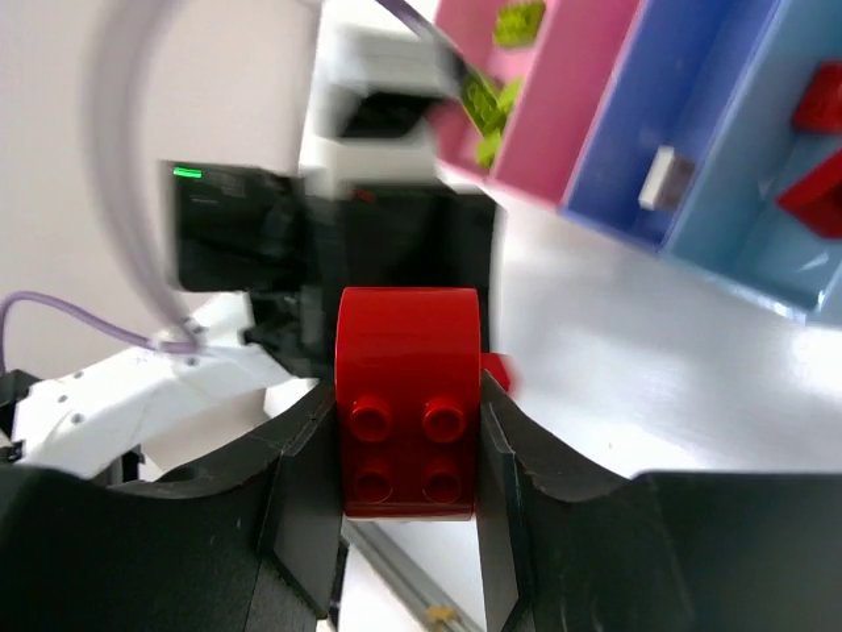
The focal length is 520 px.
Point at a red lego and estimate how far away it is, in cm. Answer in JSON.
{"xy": [820, 108], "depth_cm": 25.0}
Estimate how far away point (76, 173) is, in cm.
72.2
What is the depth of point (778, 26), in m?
0.226
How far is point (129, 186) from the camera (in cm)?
76.3
